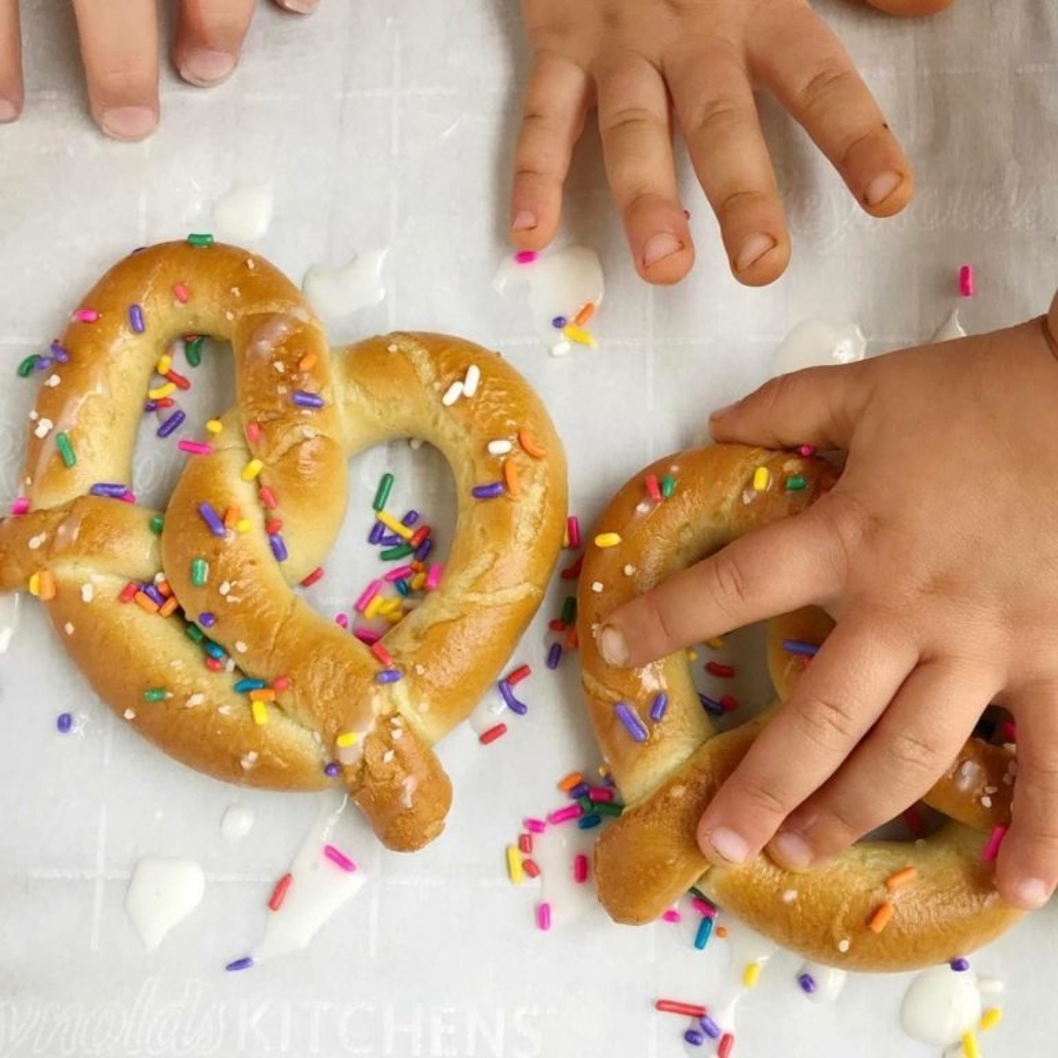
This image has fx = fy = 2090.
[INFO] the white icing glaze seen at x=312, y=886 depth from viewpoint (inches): 14.9
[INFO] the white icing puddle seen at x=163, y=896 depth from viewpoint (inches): 14.9
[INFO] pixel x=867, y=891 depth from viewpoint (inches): 14.0
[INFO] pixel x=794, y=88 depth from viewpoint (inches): 15.3
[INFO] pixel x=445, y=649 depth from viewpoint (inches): 14.4
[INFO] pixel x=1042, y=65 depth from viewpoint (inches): 16.0
